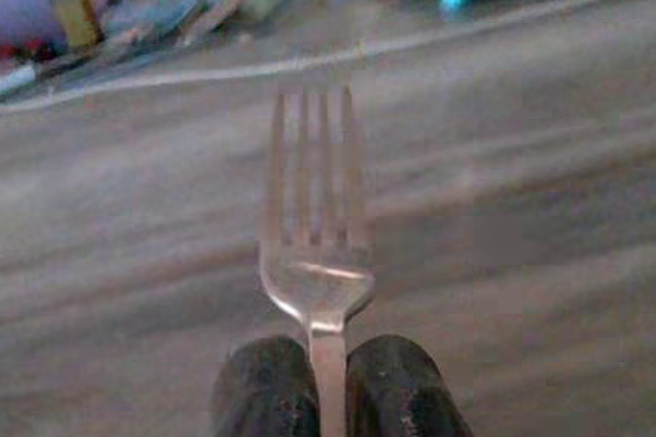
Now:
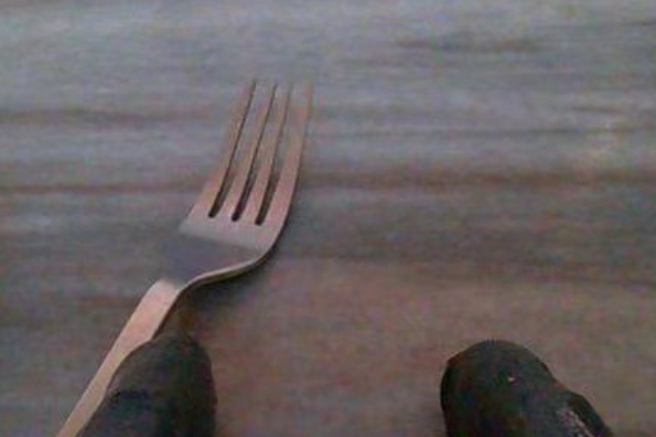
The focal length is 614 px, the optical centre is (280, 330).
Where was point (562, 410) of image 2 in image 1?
on the gripper
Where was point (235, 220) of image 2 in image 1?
moved
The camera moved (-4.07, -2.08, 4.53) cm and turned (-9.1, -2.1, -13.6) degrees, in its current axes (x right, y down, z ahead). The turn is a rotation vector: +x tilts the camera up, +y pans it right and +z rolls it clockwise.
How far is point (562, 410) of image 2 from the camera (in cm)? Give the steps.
Match in image 1: it moves with the camera, so can't triangulate
Estimated depth ~ 7.4 cm
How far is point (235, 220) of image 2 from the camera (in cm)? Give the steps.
Match in image 1: it moved, so can't triangulate
Estimated depth ~ 14.0 cm
